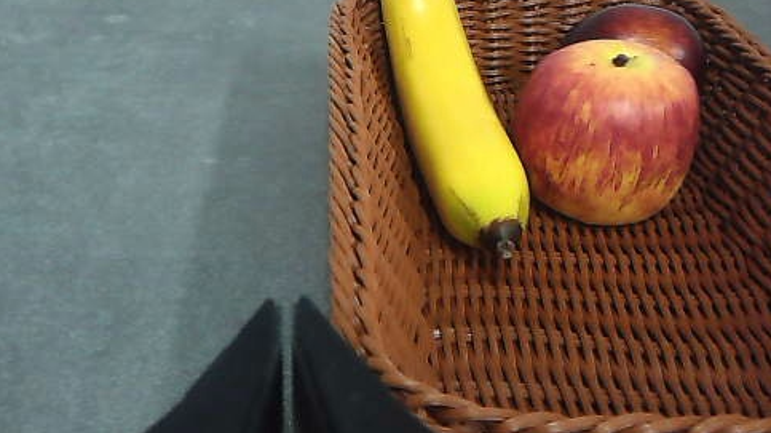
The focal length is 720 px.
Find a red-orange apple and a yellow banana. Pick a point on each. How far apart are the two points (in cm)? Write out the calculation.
Red-orange apple: at (607, 130), depth ≈ 27.5 cm
Yellow banana: at (444, 98), depth ≈ 31.5 cm
Difference in the image plane ≈ 5.5 cm
Depth difference = 31.5 - 27.5 = 4.0 cm
Distance = √(difference in the image plane² + depth difference²) = √(5.5² + 4.0²) = 6.8 cm
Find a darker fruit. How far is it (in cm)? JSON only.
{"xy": [642, 26], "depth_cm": 32.8}
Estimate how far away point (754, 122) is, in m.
0.307
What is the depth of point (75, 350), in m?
0.263
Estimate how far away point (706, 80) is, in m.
0.339
